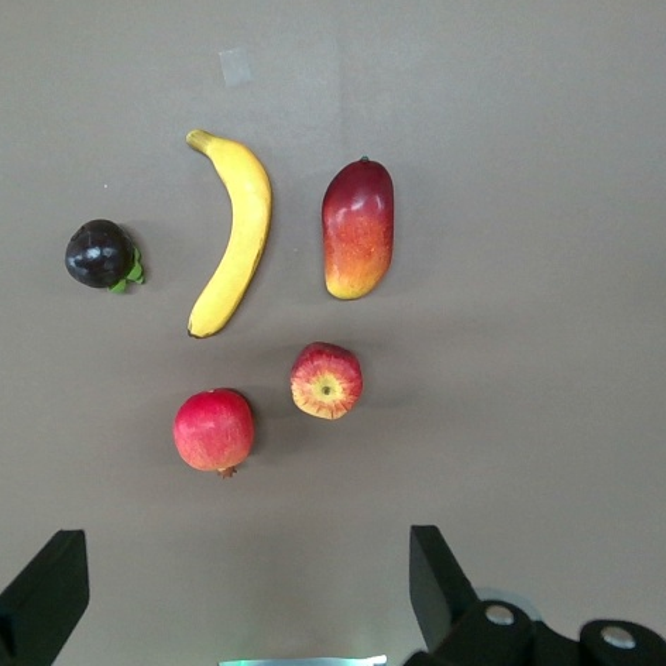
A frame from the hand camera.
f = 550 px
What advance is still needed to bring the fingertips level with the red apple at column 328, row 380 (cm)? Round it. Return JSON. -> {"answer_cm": 33}
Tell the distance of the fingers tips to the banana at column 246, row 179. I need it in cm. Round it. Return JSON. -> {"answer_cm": 38}
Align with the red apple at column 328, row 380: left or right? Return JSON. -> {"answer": "right"}
